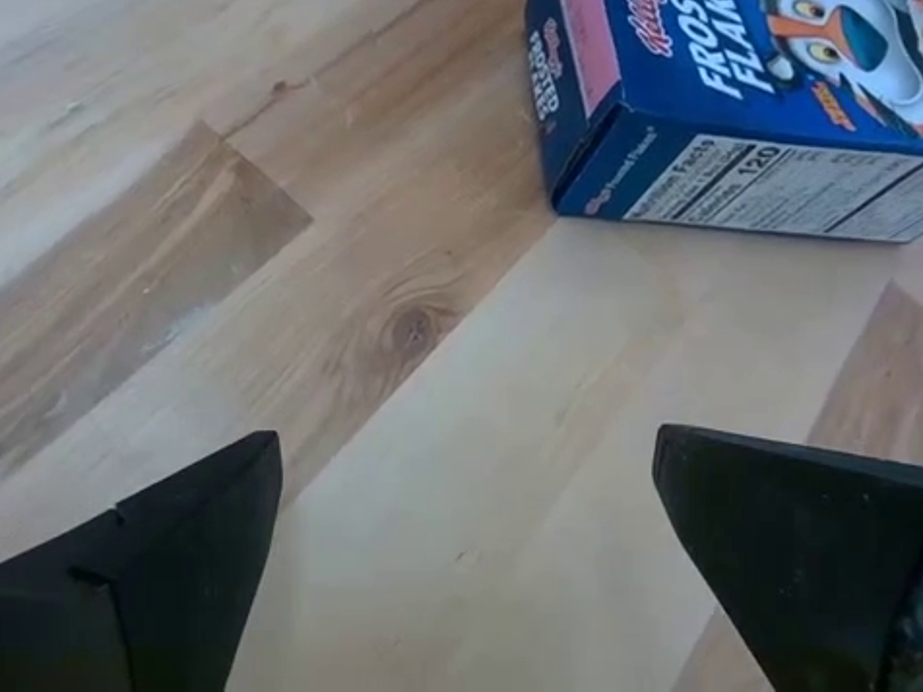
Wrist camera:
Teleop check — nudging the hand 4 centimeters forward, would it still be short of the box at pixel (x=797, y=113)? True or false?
true

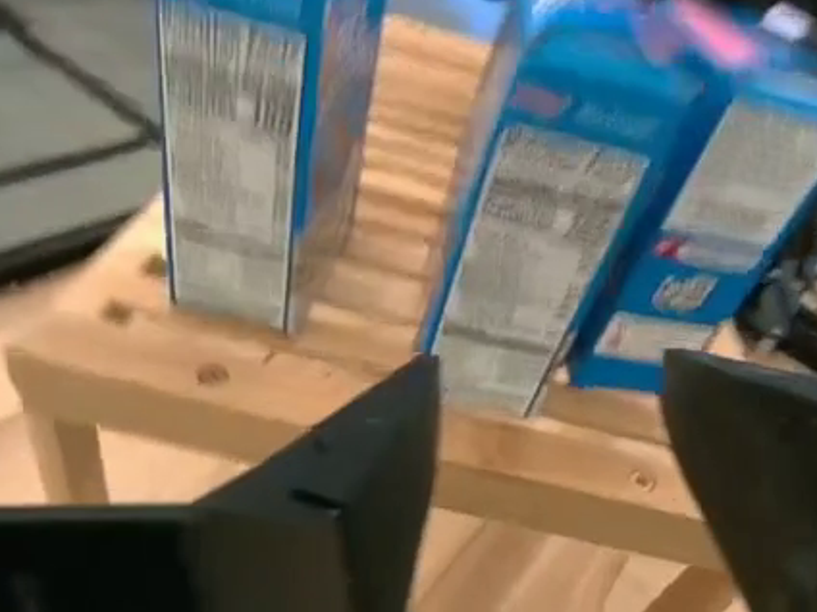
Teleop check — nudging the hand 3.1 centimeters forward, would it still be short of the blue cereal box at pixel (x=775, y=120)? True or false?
true

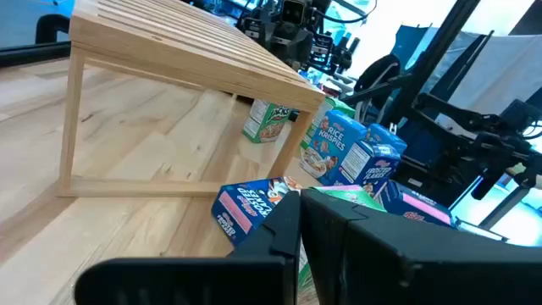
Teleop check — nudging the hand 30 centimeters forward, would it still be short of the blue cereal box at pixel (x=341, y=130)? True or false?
true

